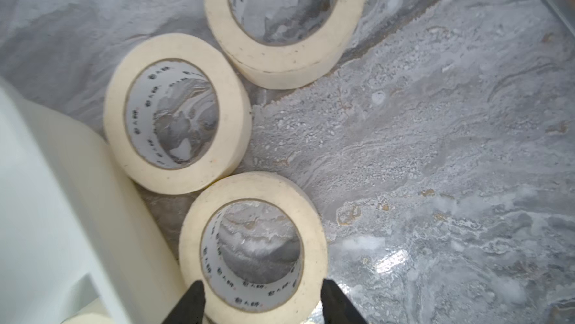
<question>Looking through the wrist camera, do I go up or down to face the cream art tape roll @ (254, 309) head-on?</question>
<answer>down</answer>
<question>How far past the fingertips, in the pointing direction, is the cream art tape roll @ (254, 309) (cm)?</question>
<answer>4.1 cm</answer>
<question>What lateral correction lines the TCP up with the cream art tape roll @ (254, 309) (cm)?</question>
<answer>left 0.9 cm</answer>
